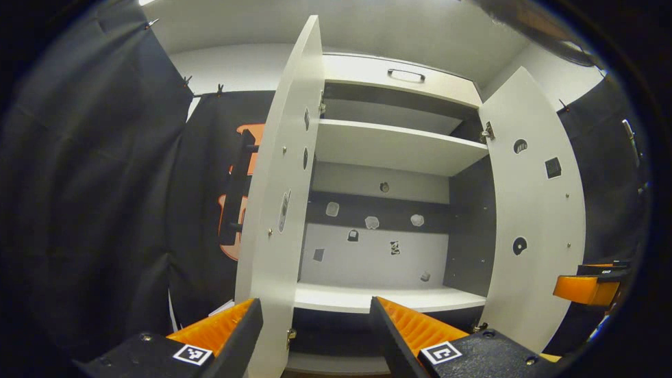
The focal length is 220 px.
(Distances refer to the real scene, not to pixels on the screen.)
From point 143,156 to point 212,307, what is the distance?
842mm

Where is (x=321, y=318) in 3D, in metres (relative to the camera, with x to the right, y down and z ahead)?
(-0.036, 0.454, 0.565)

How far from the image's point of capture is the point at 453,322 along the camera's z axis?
0.462m

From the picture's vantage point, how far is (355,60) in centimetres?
58.2

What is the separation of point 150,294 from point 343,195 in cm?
89.1

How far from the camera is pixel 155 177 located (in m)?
0.692

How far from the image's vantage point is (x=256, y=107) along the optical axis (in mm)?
1018

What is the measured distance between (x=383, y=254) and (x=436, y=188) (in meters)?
0.318

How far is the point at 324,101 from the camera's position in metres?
0.641

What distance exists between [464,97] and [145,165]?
1167 mm

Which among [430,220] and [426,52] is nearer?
[430,220]

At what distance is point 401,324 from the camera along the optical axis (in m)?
0.101

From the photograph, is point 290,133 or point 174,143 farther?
point 174,143

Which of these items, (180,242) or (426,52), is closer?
(180,242)

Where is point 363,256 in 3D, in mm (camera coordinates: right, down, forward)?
(91, 243, 666)

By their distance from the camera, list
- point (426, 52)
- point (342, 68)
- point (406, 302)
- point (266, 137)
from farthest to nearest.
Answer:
1. point (426, 52)
2. point (342, 68)
3. point (406, 302)
4. point (266, 137)

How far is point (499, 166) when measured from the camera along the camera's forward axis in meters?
0.447

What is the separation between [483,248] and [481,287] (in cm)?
12.3

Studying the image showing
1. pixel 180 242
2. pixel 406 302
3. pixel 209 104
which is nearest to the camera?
pixel 406 302

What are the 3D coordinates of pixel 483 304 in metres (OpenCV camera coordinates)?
(0.381, 0.314, 0.379)

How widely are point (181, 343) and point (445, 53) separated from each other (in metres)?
2.421

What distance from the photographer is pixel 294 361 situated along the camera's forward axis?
0.372 meters

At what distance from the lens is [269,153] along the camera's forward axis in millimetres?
197
